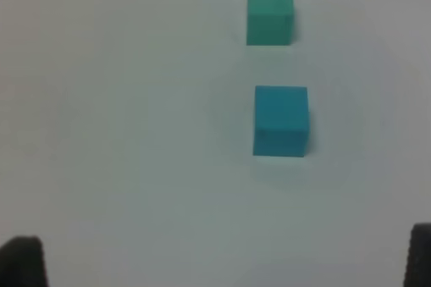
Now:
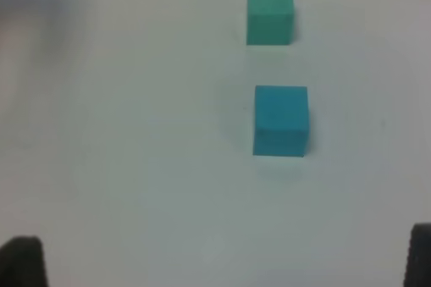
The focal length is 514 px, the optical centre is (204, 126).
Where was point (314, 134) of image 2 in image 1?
[314, 134]
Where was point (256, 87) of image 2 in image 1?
[256, 88]
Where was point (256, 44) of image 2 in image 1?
[257, 44]
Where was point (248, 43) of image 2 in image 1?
[248, 44]
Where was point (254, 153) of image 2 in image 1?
[254, 154]
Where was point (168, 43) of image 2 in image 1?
[168, 43]
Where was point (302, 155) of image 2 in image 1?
[302, 155]
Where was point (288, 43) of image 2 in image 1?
[288, 43]
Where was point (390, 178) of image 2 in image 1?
[390, 178]
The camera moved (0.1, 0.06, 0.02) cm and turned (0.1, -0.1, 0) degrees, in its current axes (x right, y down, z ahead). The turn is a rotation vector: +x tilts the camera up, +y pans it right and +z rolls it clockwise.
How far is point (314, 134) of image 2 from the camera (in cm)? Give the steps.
Match in image 1: (314, 134)
Lens distortion: small
Without the rotation = (314, 134) rotated by (-0.1, 0.1, 0) degrees = (315, 135)
Parallax in x = 315 - 314 = 1 px, too small to triangulate
Estimated depth ~ 41.4 cm
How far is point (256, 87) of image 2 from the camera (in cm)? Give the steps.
Match in image 1: (256, 88)
Lens distortion: small
Without the rotation = (256, 88) rotated by (-0.1, 0.1, 0) degrees = (257, 89)
Parallax in y = 89 - 87 = 2 px, too small to triangulate
Estimated depth ~ 39.8 cm
